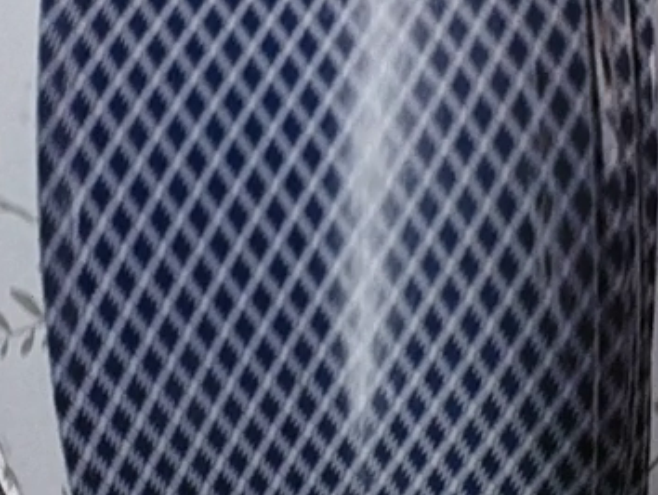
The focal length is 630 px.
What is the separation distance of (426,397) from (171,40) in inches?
1.76

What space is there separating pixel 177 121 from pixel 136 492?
0.040 metres

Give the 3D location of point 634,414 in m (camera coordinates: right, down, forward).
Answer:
(0.033, 0.018, 0.062)

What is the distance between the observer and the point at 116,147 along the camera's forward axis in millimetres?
63

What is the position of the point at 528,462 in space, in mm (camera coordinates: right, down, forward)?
(20, 22, 61)

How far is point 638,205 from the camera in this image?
58mm

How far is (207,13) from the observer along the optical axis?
0.204 ft

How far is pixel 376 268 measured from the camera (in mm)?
61

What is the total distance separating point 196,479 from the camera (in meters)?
0.065

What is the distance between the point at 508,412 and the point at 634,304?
17 mm

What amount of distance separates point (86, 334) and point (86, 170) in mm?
17

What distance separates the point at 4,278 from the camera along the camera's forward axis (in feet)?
0.321

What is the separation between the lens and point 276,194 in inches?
2.42

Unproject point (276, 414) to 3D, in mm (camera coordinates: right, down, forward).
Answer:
(-6, 17, 63)

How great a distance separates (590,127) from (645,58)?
11 millimetres

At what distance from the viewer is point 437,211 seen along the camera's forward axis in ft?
0.195

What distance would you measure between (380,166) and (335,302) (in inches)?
0.54

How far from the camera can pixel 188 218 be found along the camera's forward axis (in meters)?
0.062
